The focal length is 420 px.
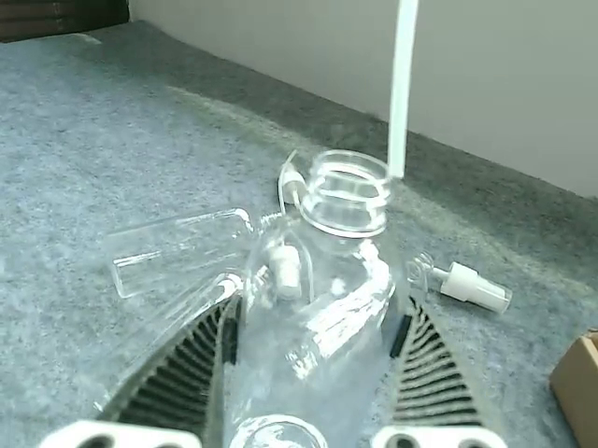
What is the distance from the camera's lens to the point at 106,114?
0.43 metres

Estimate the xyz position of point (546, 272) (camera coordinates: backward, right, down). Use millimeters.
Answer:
(-316, 177, 35)

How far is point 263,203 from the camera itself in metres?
0.34

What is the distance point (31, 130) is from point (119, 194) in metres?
0.14

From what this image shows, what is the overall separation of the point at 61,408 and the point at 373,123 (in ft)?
1.30

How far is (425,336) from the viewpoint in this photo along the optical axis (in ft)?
0.35

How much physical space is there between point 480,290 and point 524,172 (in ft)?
0.70

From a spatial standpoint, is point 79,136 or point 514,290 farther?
point 79,136

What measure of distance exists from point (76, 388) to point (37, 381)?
2.0 centimetres

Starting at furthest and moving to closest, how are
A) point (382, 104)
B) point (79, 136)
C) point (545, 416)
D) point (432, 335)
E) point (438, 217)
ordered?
point (382, 104), point (79, 136), point (438, 217), point (545, 416), point (432, 335)

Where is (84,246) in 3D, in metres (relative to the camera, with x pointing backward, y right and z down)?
(-0.285, -0.151, 0.015)

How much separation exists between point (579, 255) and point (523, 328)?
10.8 cm

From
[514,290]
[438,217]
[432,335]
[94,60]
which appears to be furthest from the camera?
[94,60]

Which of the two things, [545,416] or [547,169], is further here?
[547,169]

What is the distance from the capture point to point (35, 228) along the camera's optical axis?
11.51 inches

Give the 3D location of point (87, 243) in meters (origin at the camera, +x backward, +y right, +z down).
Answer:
(-0.287, -0.151, 0.012)

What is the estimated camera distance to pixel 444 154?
443 mm

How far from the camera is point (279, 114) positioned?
0.48 m

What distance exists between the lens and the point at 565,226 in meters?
0.36

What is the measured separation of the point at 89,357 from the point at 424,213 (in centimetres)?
26.6

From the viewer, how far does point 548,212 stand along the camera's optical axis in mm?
378

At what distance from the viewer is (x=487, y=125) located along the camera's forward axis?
16.88 inches

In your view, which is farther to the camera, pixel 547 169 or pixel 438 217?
pixel 547 169
